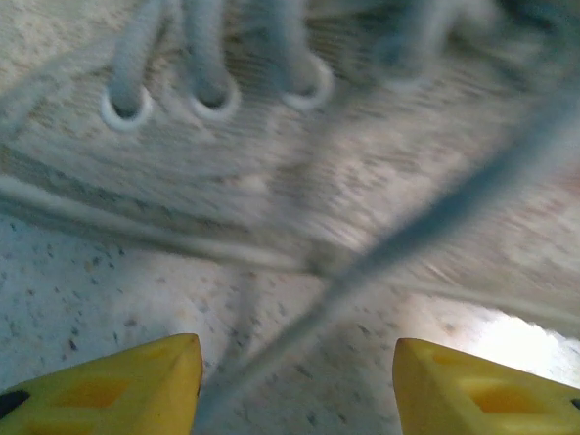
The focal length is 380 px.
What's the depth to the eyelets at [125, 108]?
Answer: The z-distance from the camera to the eyelets at [125, 108] is 63 mm.
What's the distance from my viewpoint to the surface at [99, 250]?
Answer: From the lens, the surface at [99, 250] is about 113 mm away.
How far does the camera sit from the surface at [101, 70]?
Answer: The range from the camera to the surface at [101, 70] is 64 mm.
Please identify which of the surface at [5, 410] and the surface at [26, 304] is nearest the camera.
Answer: Comparing how far the surface at [5, 410] and the surface at [26, 304] are from the camera, the nearer is the surface at [5, 410].
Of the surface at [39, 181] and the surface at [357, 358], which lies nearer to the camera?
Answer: Looking at the surface at [39, 181] and the surface at [357, 358], the camera sits closer to the surface at [39, 181].
